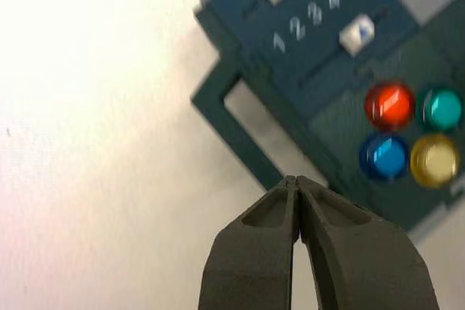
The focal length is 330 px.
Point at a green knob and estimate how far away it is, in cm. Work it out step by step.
Location: (442, 102)
Opposite edges: (442, 89), (442, 130)
Span in pixels = 130 − 89 = 41 px
True span ≈ 2.6 cm
Depth = focal length × true span ÷ span in pixels = 330 × 2.6 ÷ 41 = 20.9 cm
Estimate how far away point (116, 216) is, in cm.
28.3
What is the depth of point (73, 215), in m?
0.283
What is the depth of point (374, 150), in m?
0.206
